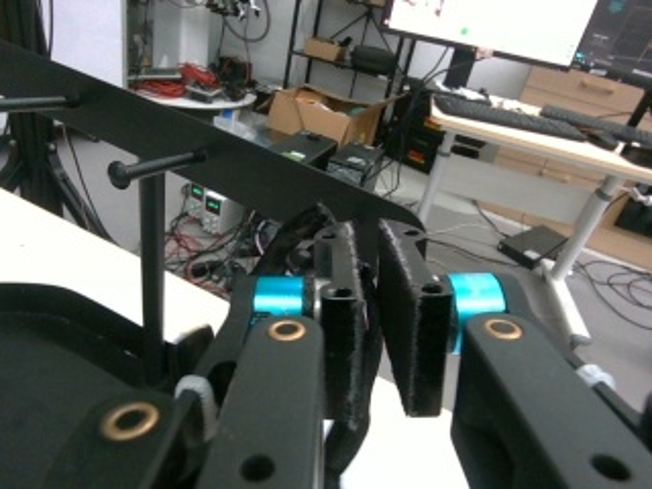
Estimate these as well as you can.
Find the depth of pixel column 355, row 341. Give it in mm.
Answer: 81 millimeters from the camera.
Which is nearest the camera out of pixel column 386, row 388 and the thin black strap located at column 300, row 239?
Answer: The closer one is the thin black strap located at column 300, row 239.
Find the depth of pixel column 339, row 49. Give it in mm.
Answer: Approximately 2928 millimeters.
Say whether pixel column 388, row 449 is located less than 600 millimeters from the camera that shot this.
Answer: Yes
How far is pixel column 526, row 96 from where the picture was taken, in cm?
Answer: I'd say 214.2 centimeters.
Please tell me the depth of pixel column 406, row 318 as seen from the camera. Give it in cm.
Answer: Looks like 8.5 centimeters.
